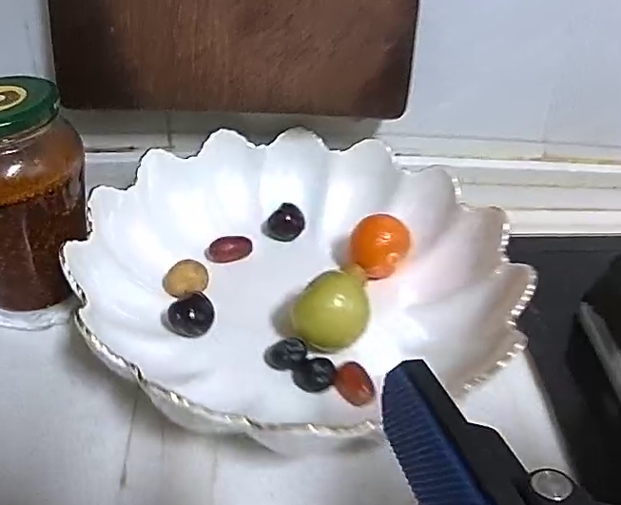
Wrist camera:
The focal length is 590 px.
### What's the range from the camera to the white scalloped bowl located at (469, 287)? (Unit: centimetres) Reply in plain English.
The estimated depth of the white scalloped bowl located at (469, 287) from the camera is 38.8 centimetres.

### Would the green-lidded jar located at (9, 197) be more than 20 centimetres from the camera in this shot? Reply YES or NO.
YES.

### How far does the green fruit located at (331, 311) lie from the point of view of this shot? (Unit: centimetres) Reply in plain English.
From the lens, the green fruit located at (331, 311) is about 33.9 centimetres away.

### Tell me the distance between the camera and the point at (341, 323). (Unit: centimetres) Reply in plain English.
The camera is separated from the point at (341, 323) by 34.1 centimetres.

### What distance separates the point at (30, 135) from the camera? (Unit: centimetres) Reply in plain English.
From the viewpoint of this photo, the point at (30, 135) is 30.9 centimetres away.

